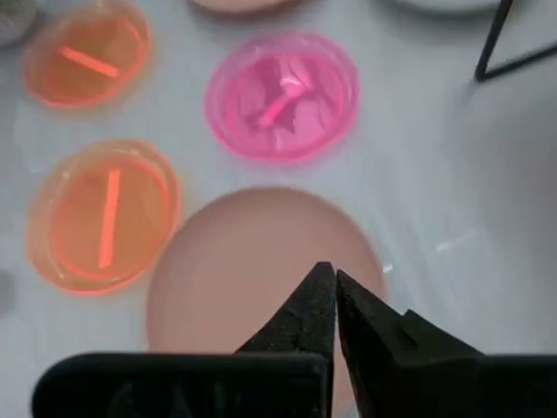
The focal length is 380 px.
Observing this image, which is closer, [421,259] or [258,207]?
[421,259]

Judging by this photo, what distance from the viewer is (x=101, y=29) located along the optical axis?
470 millimetres

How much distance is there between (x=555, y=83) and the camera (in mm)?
339

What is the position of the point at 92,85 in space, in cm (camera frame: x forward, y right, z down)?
(44.2, -21.4, -14.2)

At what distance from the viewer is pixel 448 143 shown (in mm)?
338

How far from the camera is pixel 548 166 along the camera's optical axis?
1.029 ft

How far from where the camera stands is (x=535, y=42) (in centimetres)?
35.7

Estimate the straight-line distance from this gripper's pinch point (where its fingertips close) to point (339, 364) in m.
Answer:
0.213

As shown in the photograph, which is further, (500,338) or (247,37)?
(247,37)

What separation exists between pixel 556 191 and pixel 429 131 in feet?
0.379

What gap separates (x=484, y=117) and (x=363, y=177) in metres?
0.125

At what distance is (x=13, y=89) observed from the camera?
46.9cm

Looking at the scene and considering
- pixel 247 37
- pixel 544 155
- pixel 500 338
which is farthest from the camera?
pixel 247 37

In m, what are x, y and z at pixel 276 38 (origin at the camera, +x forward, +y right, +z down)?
(0.419, -0.002, -0.188)

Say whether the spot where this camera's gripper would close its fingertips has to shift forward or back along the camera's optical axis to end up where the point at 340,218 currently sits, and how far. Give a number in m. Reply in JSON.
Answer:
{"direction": "forward", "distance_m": 0.225}

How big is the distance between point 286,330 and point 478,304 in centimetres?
27.6

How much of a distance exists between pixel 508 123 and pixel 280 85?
0.222 meters

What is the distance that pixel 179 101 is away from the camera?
1.360ft

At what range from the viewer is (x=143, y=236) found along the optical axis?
0.363 meters

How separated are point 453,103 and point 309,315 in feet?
1.125

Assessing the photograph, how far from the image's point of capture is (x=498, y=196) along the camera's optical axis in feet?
1.028

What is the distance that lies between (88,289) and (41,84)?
0.265 m

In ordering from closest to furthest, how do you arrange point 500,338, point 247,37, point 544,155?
point 500,338 < point 544,155 < point 247,37

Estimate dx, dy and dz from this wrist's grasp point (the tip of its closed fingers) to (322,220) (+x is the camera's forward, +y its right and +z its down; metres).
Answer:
(0.228, 0.024, -0.009)

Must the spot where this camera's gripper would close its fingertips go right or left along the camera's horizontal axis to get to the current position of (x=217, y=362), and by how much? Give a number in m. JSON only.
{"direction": "left", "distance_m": 0.021}

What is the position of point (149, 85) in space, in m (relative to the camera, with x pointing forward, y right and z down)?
(0.430, -0.145, -0.139)

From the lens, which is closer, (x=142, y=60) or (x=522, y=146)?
(x=522, y=146)
